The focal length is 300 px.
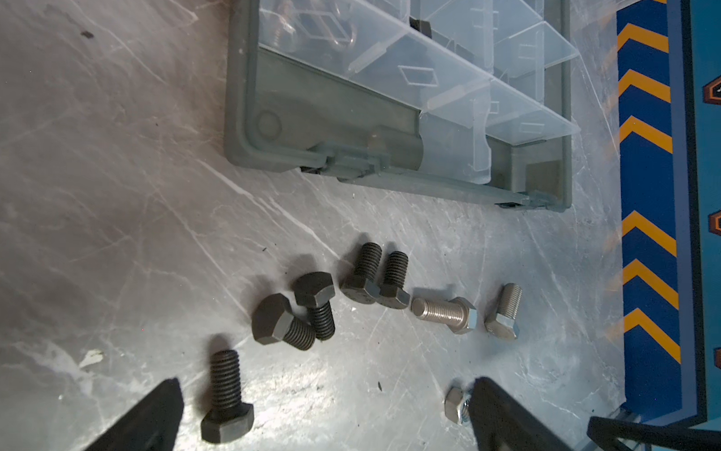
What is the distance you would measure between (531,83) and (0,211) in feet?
1.043

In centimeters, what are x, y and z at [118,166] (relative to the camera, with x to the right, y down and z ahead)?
(-10.5, -2.4, 12.0)

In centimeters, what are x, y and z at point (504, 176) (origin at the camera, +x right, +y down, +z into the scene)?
(14.1, -4.6, 31.9)

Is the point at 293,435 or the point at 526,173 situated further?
the point at 526,173

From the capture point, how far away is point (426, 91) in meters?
0.208

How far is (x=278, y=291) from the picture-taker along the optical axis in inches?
6.57

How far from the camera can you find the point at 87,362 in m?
0.112

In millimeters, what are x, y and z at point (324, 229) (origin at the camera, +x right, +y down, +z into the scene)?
(-24, 2, 186)

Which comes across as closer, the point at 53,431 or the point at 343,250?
the point at 53,431

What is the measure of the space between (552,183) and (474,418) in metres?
0.263

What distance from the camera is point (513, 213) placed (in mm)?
334

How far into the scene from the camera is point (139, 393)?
0.124m

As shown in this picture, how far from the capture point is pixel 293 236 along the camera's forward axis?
0.173 m

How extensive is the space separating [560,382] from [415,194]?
1.061ft

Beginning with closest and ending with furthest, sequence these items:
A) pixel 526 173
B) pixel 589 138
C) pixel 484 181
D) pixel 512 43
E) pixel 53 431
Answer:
pixel 53 431, pixel 484 181, pixel 512 43, pixel 526 173, pixel 589 138

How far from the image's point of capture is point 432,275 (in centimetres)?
25.0

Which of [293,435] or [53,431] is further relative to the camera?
[293,435]

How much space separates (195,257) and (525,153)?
31.4 centimetres

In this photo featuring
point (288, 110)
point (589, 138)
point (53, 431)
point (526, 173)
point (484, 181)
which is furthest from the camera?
point (589, 138)

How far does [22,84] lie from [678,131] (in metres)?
0.822

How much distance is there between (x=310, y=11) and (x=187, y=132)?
78 millimetres

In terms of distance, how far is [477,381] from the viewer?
9.9 centimetres

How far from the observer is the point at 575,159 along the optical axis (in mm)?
443
